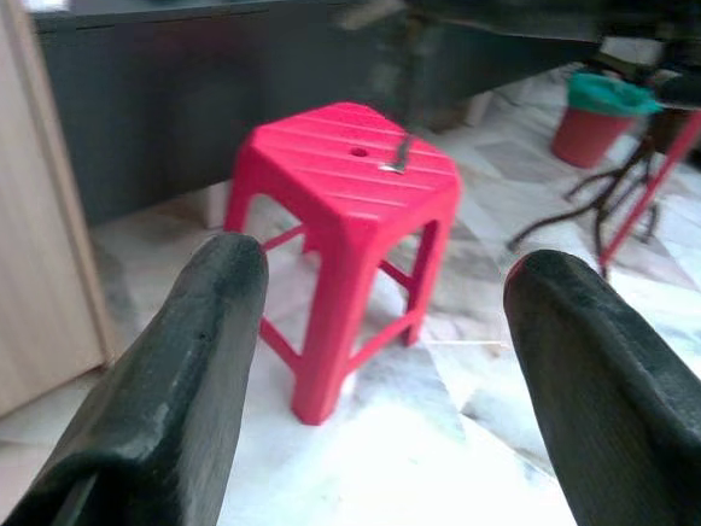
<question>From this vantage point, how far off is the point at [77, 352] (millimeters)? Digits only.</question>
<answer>747</answer>
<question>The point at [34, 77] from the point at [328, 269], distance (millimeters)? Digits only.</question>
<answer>400</answer>
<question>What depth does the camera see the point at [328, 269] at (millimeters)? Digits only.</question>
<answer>691</answer>
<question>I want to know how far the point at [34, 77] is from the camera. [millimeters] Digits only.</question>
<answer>454</answer>
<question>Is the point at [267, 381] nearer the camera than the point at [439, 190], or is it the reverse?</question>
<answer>point at [439, 190]</answer>
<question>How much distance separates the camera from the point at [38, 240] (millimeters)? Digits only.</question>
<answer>569</answer>
